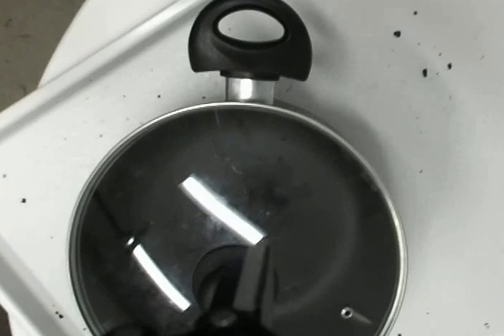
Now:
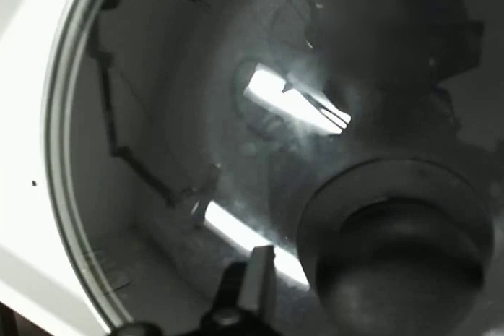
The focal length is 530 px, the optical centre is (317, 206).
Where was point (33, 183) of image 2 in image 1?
[23, 200]
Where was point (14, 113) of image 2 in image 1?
[32, 155]
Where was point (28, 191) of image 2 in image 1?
[17, 204]
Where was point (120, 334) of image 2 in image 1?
on the gripper
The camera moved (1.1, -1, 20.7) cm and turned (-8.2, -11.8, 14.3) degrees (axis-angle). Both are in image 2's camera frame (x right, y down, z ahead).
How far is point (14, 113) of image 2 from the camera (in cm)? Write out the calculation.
Match in image 1: (32, 155)
Lens distortion: small
With the camera's turn undone = (32, 155) rotated by (8.2, 11.8, -14.3) degrees = (144, 140)
Parallax in x = 144 - 14 = 130 px
Pixels from centre = 144 - 317 = -173 px
Depth = (focal length × move right - pixels from centre × move ahead) / parallax = (530 × 1.1 - (-173) × 20.7) / 130 = (583 - (-3581.1)) / 130 = 4164.1 / 130 = 32.0 cm
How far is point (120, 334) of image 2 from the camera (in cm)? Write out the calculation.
Match in image 1: it moves with the camera, so can't triangulate
Depth by eye ≈ 10.8 cm
